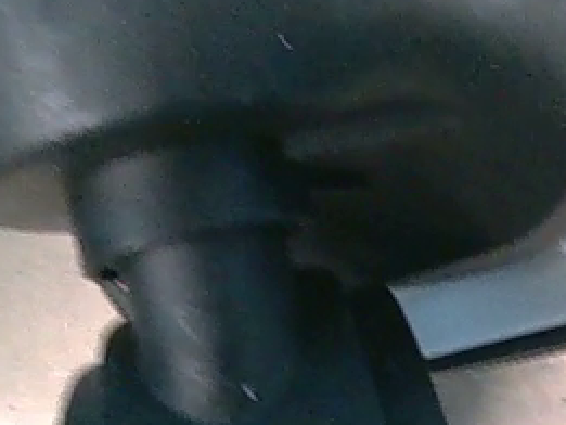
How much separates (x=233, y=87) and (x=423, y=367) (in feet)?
0.134

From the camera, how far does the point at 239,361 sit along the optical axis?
0.292 feet

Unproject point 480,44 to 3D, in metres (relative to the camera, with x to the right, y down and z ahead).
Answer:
(0.018, -0.016, 0.078)

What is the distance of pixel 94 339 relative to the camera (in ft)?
0.984

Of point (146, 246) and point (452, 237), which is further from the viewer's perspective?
point (452, 237)

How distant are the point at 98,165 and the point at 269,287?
2.1 cm

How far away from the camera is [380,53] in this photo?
7.9 centimetres

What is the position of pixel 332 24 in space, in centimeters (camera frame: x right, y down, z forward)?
(0.5, -1.7, 7.8)

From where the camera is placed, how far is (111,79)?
0.079 metres

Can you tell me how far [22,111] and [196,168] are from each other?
0.056ft

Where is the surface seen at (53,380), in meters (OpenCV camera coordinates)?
(-0.079, 0.058, 0.300)

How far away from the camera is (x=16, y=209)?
0.098m

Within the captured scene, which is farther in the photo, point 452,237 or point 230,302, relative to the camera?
point 452,237

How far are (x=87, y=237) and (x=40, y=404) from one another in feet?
0.744

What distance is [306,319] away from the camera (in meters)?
0.094

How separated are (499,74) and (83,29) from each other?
3.9 cm

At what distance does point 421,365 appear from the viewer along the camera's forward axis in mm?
98

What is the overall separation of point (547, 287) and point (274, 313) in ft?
0.203

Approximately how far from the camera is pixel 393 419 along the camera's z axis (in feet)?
0.302

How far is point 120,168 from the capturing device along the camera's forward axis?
8.6 cm
